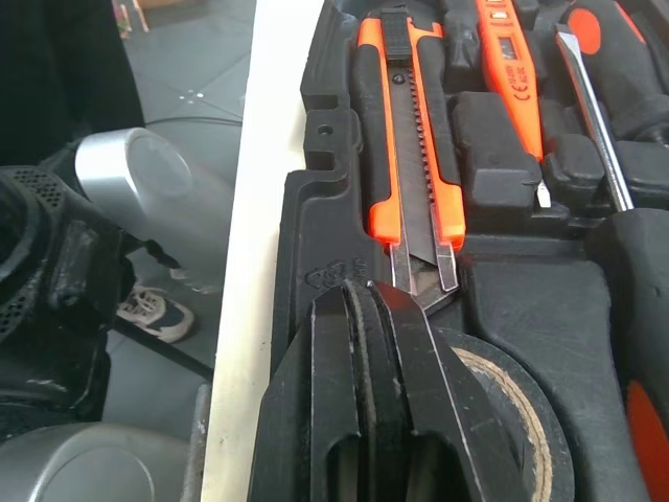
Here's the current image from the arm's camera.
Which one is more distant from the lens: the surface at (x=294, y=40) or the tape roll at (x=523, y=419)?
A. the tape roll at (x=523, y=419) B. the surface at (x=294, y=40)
B
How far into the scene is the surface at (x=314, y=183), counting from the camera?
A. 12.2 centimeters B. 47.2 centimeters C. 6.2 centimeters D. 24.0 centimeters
A
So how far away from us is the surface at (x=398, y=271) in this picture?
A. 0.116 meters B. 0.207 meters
A
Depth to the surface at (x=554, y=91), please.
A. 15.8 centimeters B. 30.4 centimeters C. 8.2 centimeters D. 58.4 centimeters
A
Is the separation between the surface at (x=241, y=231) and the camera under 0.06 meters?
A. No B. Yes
A
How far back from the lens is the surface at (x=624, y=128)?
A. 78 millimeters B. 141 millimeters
B
